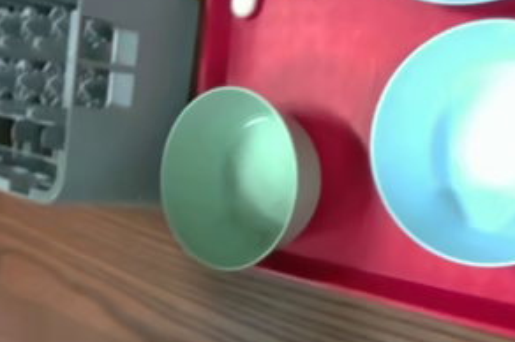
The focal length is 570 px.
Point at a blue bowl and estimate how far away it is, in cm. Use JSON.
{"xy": [496, 118], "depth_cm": 31.1}
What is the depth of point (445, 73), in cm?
30.8
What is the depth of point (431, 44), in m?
0.288
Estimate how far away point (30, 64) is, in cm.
56.2
